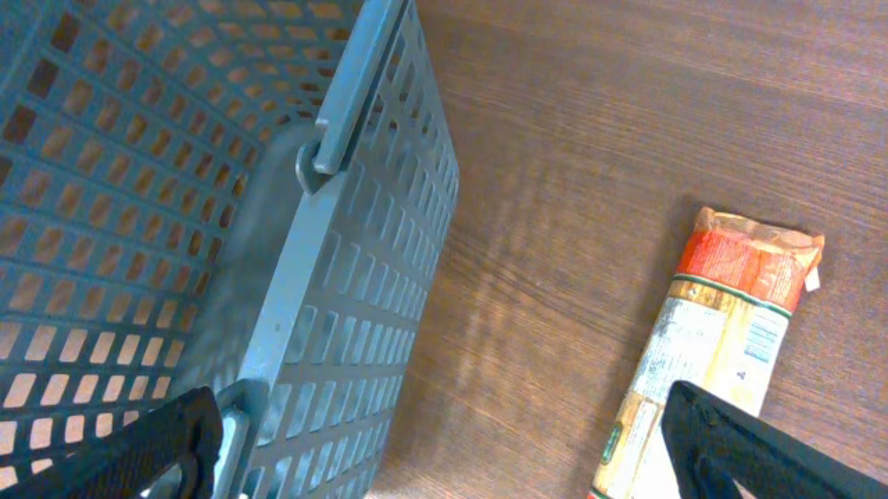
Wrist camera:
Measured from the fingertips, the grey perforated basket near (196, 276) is 43.3 cm away.
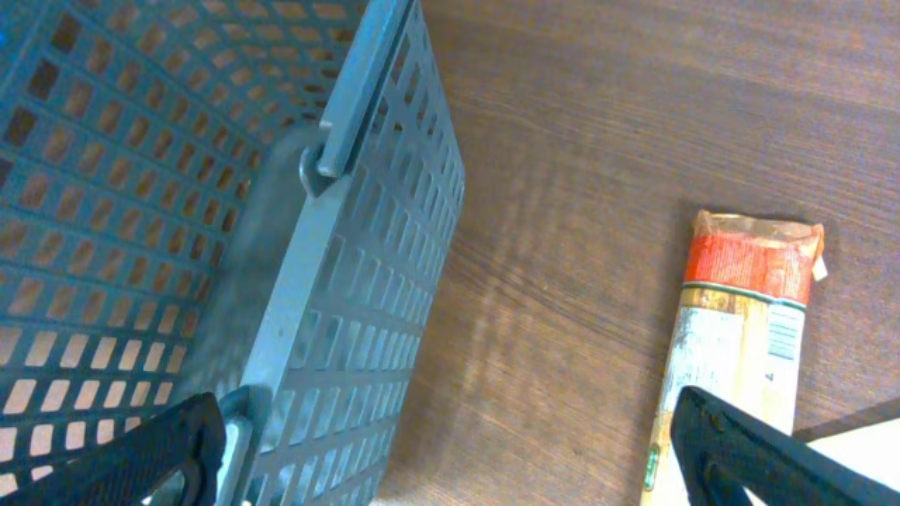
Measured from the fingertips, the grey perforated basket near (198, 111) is 40.9 cm away.
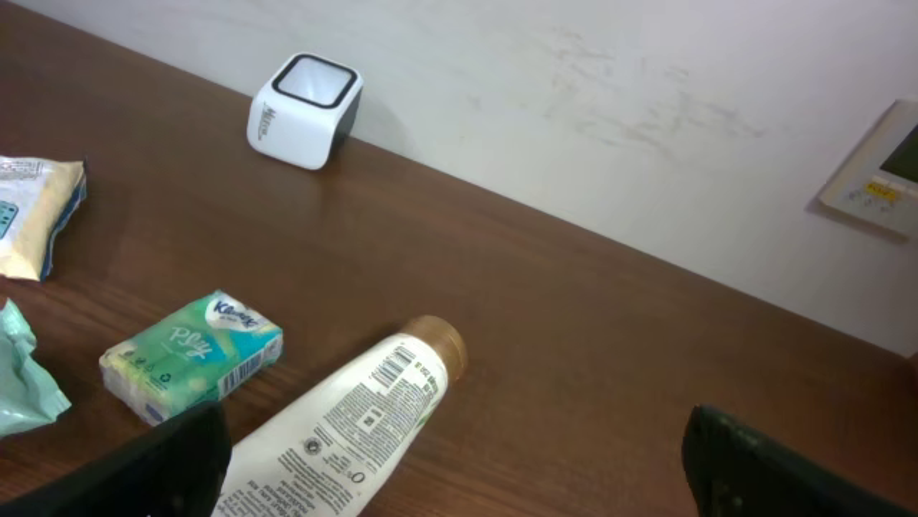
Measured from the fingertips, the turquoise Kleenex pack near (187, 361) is 19.6 cm away.
